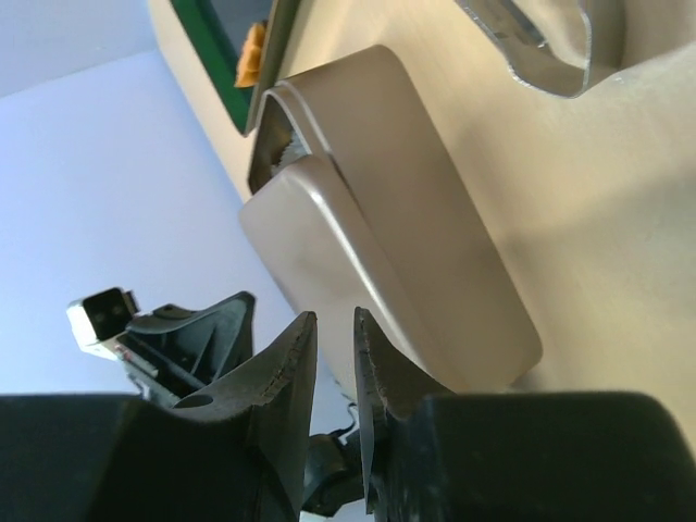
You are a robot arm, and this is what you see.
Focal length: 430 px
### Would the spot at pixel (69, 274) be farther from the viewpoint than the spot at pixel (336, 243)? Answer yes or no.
yes

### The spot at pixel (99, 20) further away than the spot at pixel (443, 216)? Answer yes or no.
yes

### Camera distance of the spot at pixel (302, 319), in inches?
5.3 in

